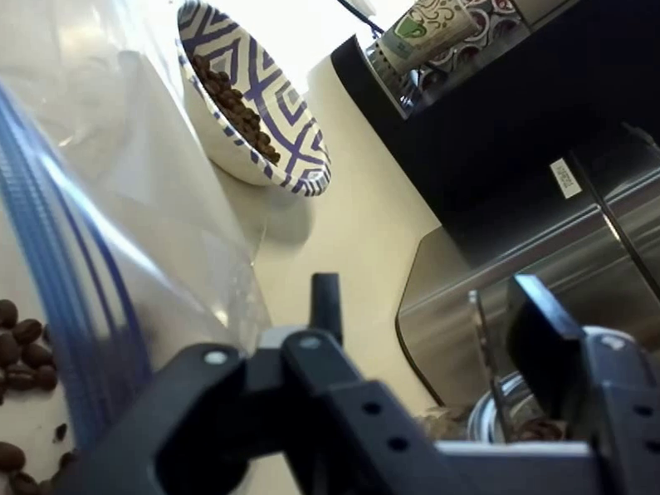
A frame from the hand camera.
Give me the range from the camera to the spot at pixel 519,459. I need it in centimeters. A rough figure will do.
approximately 9 centimeters
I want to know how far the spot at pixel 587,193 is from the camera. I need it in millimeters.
approximately 440 millimeters
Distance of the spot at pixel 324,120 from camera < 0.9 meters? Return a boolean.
true
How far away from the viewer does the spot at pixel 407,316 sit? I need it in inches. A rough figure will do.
approximately 18 inches
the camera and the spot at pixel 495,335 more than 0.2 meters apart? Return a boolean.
true
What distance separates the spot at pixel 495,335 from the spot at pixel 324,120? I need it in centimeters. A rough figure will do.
approximately 27 centimeters
